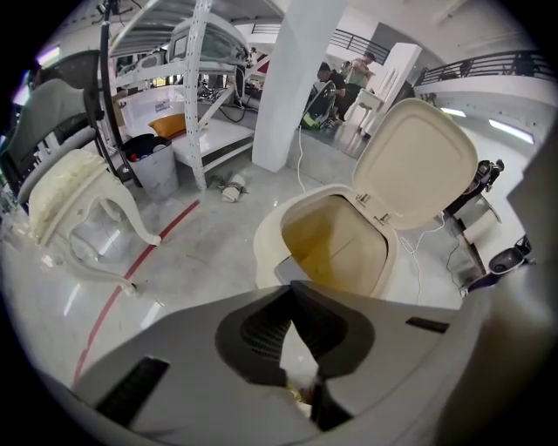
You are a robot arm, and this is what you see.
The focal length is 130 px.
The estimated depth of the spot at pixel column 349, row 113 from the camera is 203 cm.
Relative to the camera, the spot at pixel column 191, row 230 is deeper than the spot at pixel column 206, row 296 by 11 cm.
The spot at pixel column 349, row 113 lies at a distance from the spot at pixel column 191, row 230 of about 310 cm.
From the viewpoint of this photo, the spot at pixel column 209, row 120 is 79 cm away.
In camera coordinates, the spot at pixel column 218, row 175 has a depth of 71 cm.
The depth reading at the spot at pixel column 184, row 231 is 47 cm.
